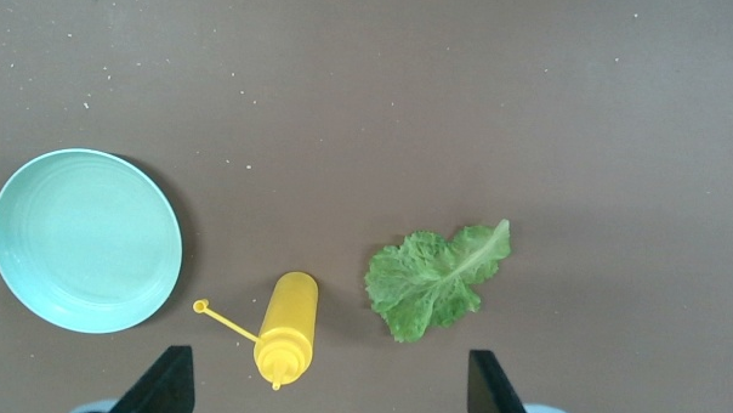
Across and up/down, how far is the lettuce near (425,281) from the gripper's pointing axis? right 7.7 centimetres / down 7.6 centimetres
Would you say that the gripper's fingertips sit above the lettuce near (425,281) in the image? no
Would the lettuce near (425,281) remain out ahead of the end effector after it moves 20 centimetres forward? yes
